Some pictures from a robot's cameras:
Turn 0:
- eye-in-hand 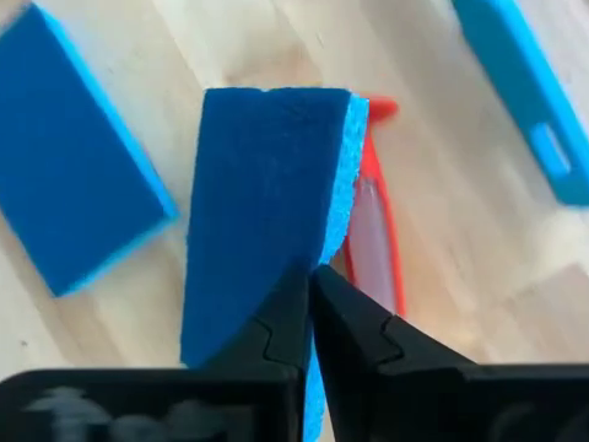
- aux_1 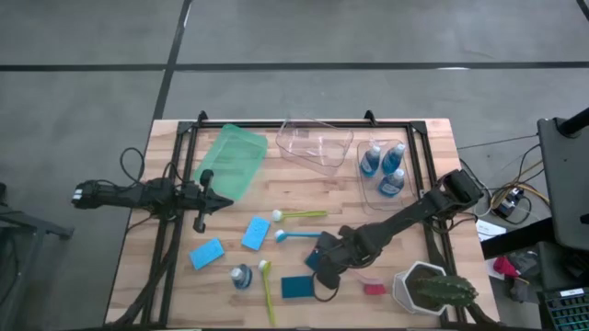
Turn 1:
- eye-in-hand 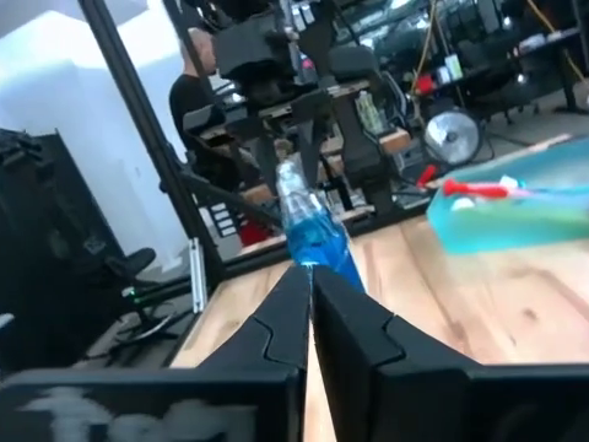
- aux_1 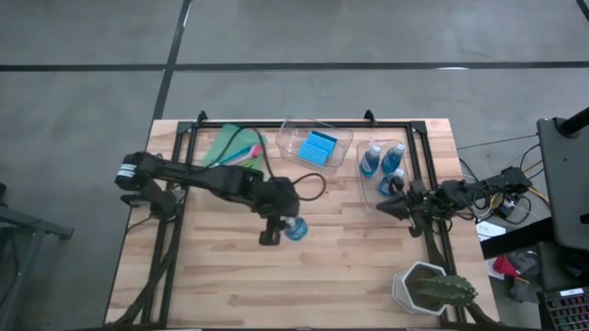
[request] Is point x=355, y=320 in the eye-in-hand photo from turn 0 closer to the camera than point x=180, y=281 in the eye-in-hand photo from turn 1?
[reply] yes
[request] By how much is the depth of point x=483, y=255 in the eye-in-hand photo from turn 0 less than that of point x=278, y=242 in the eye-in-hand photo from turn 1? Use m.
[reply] 0.696 meters
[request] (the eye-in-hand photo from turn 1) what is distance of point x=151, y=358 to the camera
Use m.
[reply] about 2.634 meters
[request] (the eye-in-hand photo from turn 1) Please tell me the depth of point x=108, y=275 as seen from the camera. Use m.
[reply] about 0.856 meters
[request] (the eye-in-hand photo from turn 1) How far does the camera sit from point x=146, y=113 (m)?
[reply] about 0.736 meters
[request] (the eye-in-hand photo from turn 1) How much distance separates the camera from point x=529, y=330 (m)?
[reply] about 0.369 meters
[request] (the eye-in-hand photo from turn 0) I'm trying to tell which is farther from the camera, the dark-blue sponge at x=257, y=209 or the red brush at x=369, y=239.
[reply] the red brush
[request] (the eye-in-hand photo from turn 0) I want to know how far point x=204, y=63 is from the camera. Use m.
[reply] about 0.160 meters
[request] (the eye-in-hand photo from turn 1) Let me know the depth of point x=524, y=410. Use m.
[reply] about 0.036 meters
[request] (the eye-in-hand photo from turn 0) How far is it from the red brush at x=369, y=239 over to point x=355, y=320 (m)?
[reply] about 0.081 meters
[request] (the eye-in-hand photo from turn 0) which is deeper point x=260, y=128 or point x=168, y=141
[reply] point x=168, y=141
